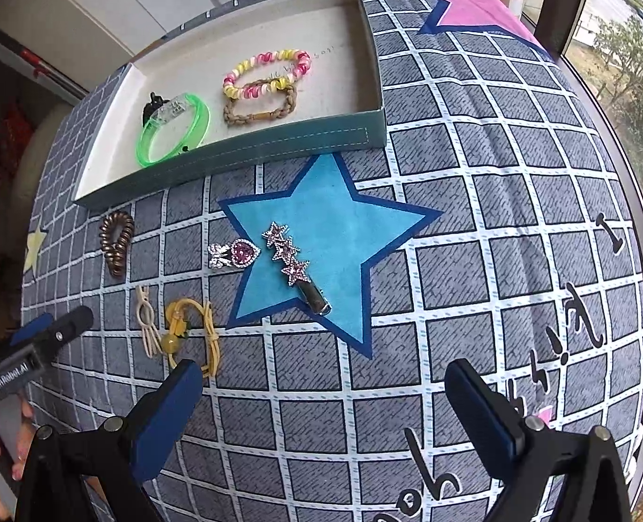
> Depth-wise, point 120,281 or point 549,329: which comes first?
Point 549,329.
> Now find how far point 310,234 is from point 549,329.
15.1 cm.
> Work out how far point 379,130 is from the camera's viewpoint.
14.9 cm.
> please estimate depth for point 436,469
12.0 cm.
> I'd like the distance from the camera to point 310,234.
16.6 cm.
> What is the Euclidean distance between point 120,281 and point 379,130?
22.8 cm.
> Estimate the camera's range to point 344,465.
13.3 cm.
> point 369,257 further than 30 cm from cam
No.
